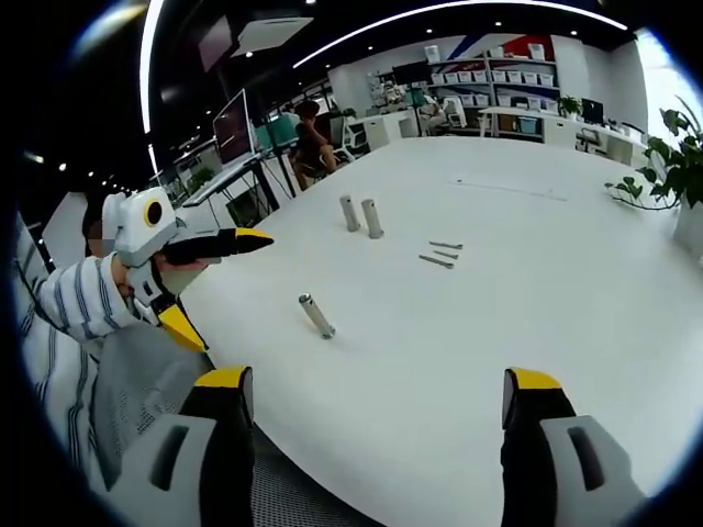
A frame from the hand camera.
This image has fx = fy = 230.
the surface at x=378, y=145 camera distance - 3.177 m
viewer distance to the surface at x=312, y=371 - 0.228 m
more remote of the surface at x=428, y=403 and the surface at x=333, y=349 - the surface at x=333, y=349
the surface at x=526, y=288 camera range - 0.231 m
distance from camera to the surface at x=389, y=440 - 0.156 m
